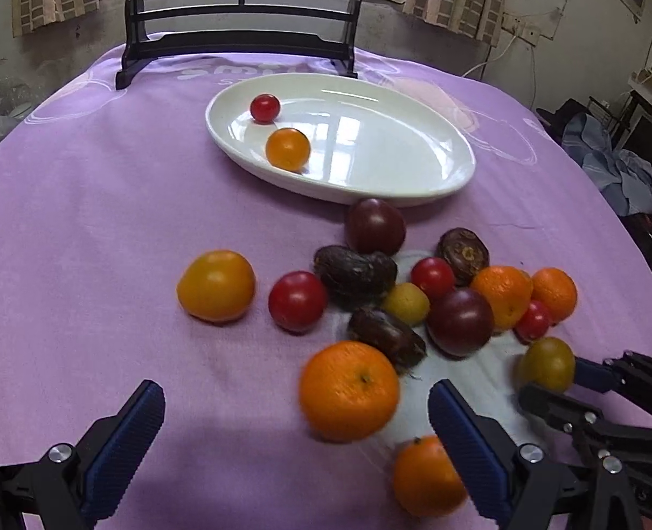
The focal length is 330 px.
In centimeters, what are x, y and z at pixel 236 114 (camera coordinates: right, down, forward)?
(-8.7, -15.5, 30.2)

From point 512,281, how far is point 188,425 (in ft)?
0.66

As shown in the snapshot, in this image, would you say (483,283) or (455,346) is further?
(483,283)

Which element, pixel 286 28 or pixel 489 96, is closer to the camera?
pixel 489 96

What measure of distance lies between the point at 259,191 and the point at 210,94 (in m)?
0.20

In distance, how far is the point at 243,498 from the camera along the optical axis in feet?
0.38

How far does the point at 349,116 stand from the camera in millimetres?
352

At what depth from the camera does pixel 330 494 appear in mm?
124

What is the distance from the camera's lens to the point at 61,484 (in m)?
0.04

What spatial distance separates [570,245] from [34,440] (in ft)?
1.57

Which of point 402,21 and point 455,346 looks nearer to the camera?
point 455,346

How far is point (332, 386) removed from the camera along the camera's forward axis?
125mm

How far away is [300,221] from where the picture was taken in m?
0.23

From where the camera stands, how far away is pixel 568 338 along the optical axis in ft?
0.70

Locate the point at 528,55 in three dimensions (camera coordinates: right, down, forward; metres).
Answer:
(0.830, -0.851, 0.946)

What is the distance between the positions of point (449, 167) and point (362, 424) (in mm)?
262

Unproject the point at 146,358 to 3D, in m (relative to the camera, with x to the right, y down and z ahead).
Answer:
(-0.092, 0.047, 0.148)

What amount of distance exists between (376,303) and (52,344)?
0.19 metres

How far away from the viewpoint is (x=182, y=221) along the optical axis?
21.1 centimetres

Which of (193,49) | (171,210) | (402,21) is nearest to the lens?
(171,210)

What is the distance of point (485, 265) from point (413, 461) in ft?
0.49

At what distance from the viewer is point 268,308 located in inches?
7.17

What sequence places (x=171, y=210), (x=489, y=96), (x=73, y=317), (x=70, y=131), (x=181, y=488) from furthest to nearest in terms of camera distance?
1. (x=489, y=96)
2. (x=70, y=131)
3. (x=171, y=210)
4. (x=73, y=317)
5. (x=181, y=488)
